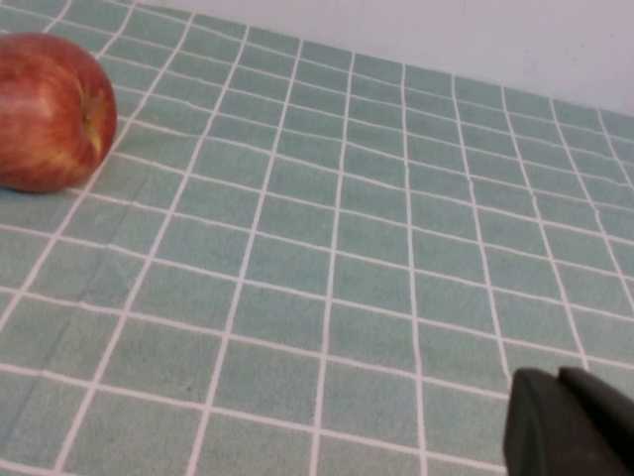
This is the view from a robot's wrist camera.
From the lens, point column 246, row 365 is about 295 millimeters away.
From the viewpoint of this photo, point column 600, row 249 is 429 millimeters away.
The estimated depth of point column 40, row 281 from the camera is 301 millimeters.
Point column 246, row 365 and point column 40, row 281 sit about 111 millimeters from each other.
Between point column 190, row 70 and point column 44, row 111, the nearer to the camera turns out to be point column 44, row 111.
The camera is separated from point column 310, row 426 by 282 millimeters.
